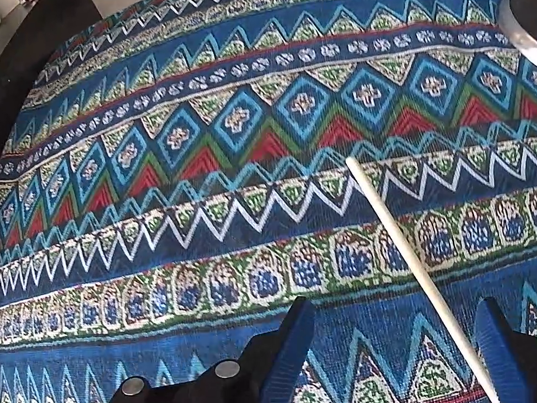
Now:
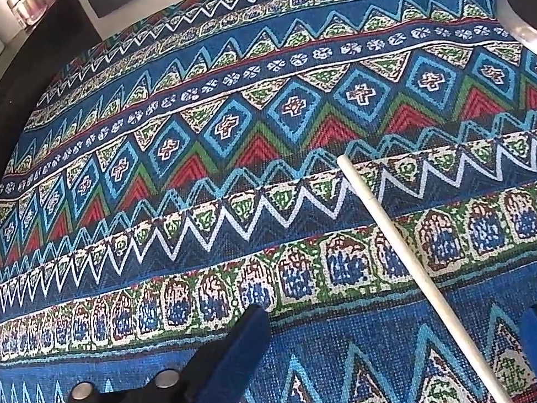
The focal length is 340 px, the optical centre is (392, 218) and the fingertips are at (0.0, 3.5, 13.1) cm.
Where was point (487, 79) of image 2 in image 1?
[485, 87]
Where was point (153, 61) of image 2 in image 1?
[158, 45]
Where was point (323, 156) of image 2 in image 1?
[331, 155]
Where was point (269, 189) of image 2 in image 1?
[280, 185]
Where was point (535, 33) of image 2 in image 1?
[533, 42]
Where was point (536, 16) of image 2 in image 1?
out of view
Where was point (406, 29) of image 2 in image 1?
[411, 31]
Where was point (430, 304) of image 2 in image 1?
[426, 295]
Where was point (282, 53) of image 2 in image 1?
[290, 46]
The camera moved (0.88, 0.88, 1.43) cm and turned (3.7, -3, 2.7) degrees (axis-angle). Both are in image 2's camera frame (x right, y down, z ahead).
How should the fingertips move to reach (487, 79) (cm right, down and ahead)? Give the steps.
Same point in image 1: (485, 87)
Lens distortion: significant, but it mostly cancels in the depth
With the camera's turn undone = (485, 87) rotated by (-3.7, 3, -2.7) degrees = (496, 105)
Parallax in y = 105 − 79 = 26 px
Pixels from centre = 105 − 218 = -113 px
Depth = (focal length × move down − pixels from centre × move ahead) / parallax = (340 × 0.88 − (-113) × 1.43) / 26 = (299.2 − (-161.59)) / 26 = 460.79 / 26 = 17.7 cm
Right of the camera ≈ 5.4 cm
Down from the camera ≈ -7.9 cm
Offset = (right, down, depth) − fingertips = (5.4, -7.9, 17.7) − (0.0, 3.5, 13.1) = (5.4, -11.4, 4.6) cm
Is that point where the fingertips would close? no
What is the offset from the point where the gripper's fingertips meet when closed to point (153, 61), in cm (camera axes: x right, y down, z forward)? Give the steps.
Same point in image 1: (158, 45)
Lens distortion: significant, but it mostly cancels in the depth
With the camera's turn undone = (158, 45) rotated by (-3.7, 3, -2.7) degrees = (183, 87)
Parallax in x = 183 − 153 = 30 px
Pixels from centre = 183 − 392 = -209 px
Depth = (focal length × move right − pixels from centre × move ahead) / parallax = (340 × 0.88 − (-209) × 1.43) / 30 = (299.2 − (-298.87)) / 30 = 598.07 / 30 = 19.9 cm
Right of the camera ≈ -19.0 cm
Down from the camera ≈ -12.5 cm
Offset = (right, down, depth) − fingertips = (-19.0, -12.5, 19.9) − (0.0, 3.5, 13.1) = (-19.0, -16.0, 6.8) cm
Is that point where the fingertips would close? no
